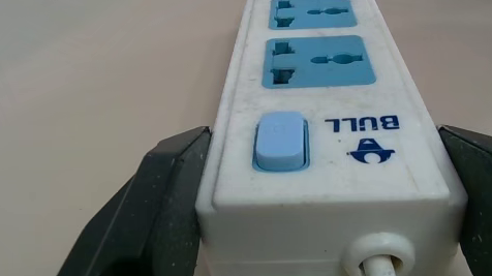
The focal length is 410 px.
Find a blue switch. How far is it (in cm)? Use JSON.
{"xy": [281, 135], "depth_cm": 9.4}
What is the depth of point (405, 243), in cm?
8.7
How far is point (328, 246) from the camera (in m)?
0.09
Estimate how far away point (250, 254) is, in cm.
9.1
